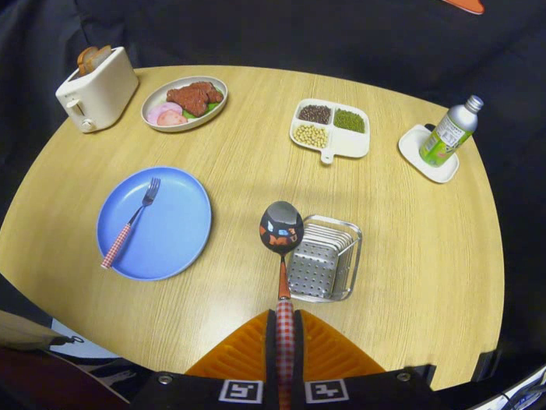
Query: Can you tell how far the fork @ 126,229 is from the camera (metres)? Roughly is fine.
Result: Roughly 0.35 m
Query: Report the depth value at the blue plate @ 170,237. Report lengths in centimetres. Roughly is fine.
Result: Roughly 37 cm
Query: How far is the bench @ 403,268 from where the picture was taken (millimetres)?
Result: Roughly 349 mm
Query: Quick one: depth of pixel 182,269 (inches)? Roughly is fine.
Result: Roughly 13 in
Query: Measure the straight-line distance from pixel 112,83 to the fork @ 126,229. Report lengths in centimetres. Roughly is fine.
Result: Roughly 40 cm
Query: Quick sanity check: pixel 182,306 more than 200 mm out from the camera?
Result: Yes
